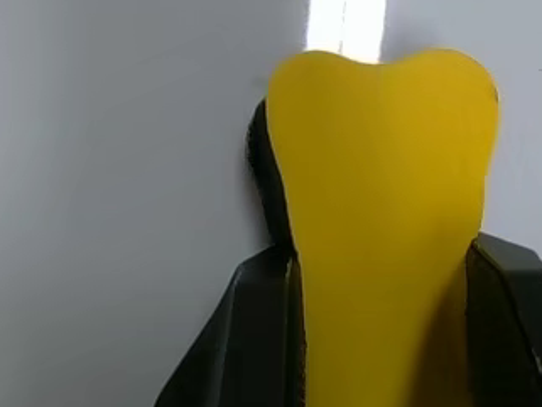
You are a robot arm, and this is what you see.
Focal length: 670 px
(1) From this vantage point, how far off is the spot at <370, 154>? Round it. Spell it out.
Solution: Nine centimetres
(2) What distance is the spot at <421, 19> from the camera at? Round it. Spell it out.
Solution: Eleven centimetres
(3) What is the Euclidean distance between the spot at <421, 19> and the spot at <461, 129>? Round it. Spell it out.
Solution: Two centimetres
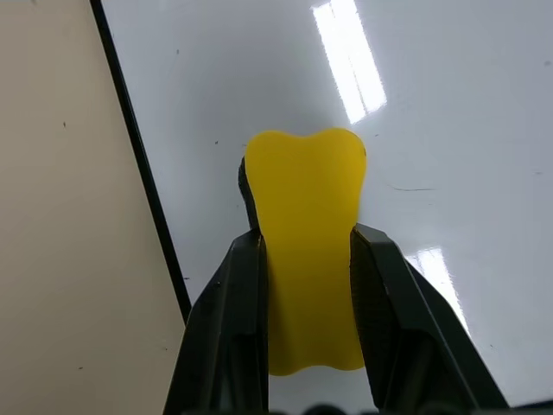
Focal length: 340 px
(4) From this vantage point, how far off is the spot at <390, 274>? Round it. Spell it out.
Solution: Seven centimetres
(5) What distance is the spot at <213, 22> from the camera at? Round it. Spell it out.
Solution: Thirteen centimetres
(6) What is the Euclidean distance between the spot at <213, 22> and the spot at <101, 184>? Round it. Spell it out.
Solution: Seven centimetres
